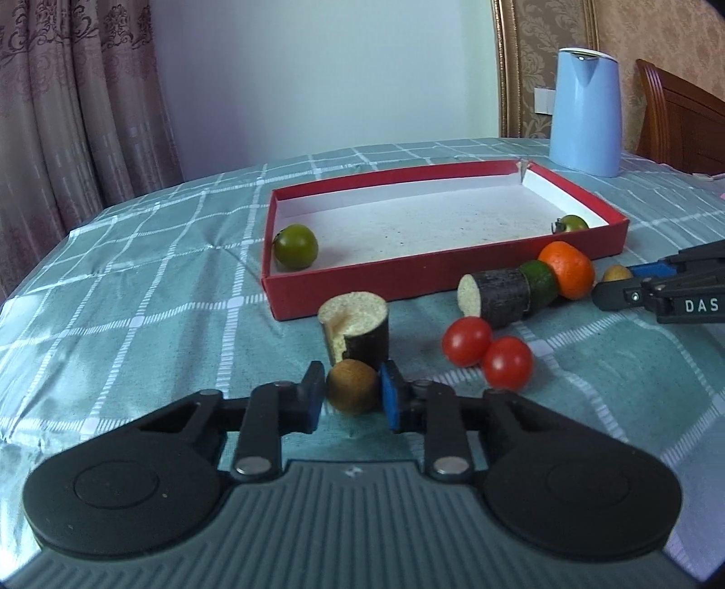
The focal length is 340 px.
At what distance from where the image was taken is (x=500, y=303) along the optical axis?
0.18 meters

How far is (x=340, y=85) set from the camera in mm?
1028

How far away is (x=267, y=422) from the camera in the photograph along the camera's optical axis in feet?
0.26

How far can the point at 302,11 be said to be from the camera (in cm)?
86.9

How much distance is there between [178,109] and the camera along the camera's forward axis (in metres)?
1.07

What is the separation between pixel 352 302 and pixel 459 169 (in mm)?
288

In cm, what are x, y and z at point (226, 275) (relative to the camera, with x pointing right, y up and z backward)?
(-10.9, 1.0, -28.0)

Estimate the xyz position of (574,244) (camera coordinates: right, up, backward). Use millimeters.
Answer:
(174, 33, -223)

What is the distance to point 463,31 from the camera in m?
0.86

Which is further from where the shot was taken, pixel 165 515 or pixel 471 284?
pixel 471 284

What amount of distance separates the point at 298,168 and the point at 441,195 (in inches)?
11.25

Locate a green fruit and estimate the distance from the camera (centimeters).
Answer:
(296, 246), 25.6 centimeters

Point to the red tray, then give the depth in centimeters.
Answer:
(435,283), 22.1 centimeters

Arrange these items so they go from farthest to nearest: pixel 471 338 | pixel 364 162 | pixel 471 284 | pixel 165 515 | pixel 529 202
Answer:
pixel 364 162
pixel 529 202
pixel 471 284
pixel 471 338
pixel 165 515

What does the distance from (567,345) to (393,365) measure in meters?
0.12

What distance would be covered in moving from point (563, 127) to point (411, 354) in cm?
56.5

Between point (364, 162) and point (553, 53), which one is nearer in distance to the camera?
point (364, 162)

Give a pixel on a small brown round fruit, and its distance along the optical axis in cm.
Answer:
(353, 386), 13.9 cm

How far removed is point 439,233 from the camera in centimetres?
30.2

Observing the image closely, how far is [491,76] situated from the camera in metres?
0.94

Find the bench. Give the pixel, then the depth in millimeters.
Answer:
(136,290), 276 millimeters
